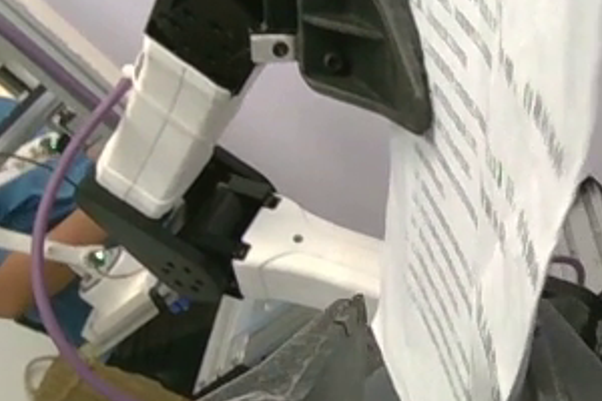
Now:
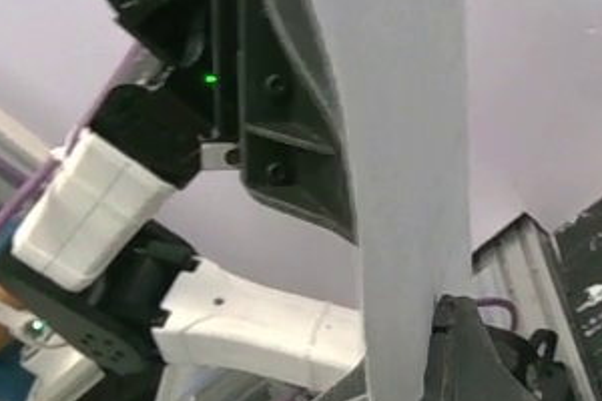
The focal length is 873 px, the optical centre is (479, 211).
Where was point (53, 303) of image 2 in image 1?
[134, 229]
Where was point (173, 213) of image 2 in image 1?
[250, 145]
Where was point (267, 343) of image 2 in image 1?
[344, 282]
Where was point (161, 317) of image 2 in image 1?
[242, 250]
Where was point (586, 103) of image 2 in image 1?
out of view
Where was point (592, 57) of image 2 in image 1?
out of view
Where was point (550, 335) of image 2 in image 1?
out of view
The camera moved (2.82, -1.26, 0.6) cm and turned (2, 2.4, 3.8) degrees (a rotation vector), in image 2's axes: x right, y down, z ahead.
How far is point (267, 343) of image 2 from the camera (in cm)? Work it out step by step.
Same point in image 1: (344, 282)
Lens distortion: small
Corrected for the turn = (344, 282) rotated by (-2, -2.4, -3.8) degrees = (312, 324)
Shift in x = 312 − 267 = 45 px
Pixels from centre = 312 − 479 = -167 px
Depth = (focal length × move right − pixels from centre × move ahead) ÷ shift = (873 × 2.82 − (-167) × 0.6) ÷ 45 = (2461.86 − (-100.2)) ÷ 45 = 2562.06 ÷ 45 = 56.9 cm
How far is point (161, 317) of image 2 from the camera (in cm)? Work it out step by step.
Same point in image 1: (242, 250)
Lens distortion: small
Corrected for the turn = (242, 250) rotated by (-2, -2.4, -3.8) degrees = (206, 298)
Shift in x = 206 − 161 = 45 px
Pixels from centre = 206 − 479 = -273 px
Depth = (focal length × move right − pixels from centre × move ahead) ÷ shift = (873 × 2.82 − (-273) × 0.6) ÷ 45 = (2461.86 − (-163.8)) ÷ 45 = 2625.66 ÷ 45 = 58.3 cm
